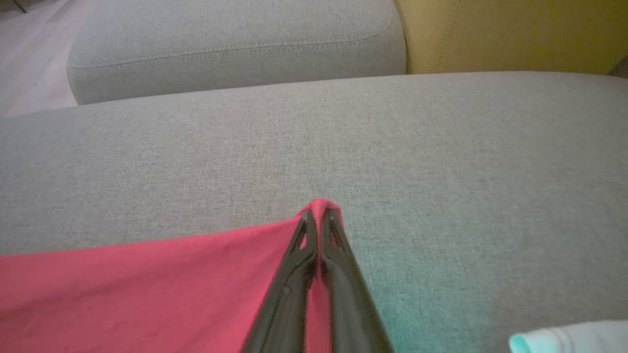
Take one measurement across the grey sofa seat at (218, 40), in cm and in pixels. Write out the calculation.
Real size ≈ 52.6 cm
Edge pixels: (69, 54), (400, 23)
Apparent size = √((400 − 69)² + (54 − 23)²) = 332 px
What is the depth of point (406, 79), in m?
0.226
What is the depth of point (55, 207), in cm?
17.4
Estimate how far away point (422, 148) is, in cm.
17.8
